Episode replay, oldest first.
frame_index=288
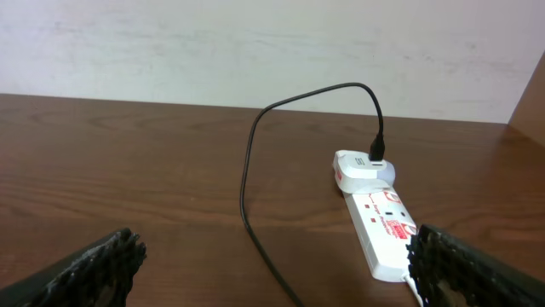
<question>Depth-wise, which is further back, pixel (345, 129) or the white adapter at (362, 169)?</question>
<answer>pixel (345, 129)</answer>
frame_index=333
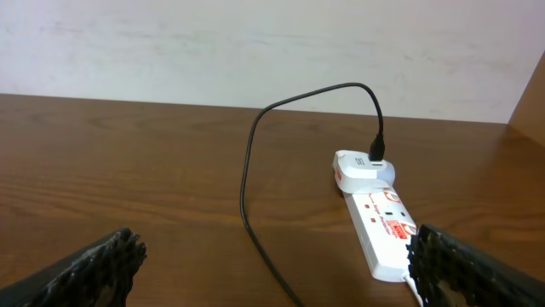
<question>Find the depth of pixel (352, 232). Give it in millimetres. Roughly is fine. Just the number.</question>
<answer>317</answer>
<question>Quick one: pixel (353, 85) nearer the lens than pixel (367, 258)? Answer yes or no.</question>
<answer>no</answer>
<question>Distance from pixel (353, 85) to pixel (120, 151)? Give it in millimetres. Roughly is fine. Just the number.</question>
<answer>447</answer>
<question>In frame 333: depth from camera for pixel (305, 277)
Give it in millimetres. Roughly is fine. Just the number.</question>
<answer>265</answer>
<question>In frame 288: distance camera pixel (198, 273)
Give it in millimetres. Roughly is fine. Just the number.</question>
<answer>262</answer>
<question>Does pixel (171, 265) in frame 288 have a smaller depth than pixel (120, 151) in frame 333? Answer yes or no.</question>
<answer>yes</answer>
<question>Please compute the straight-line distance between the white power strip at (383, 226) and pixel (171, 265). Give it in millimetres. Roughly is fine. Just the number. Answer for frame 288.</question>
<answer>223</answer>
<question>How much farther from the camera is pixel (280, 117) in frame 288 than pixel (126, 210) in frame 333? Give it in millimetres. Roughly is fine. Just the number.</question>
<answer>244</answer>
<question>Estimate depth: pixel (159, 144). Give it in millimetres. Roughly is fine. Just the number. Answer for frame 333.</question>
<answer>457</answer>
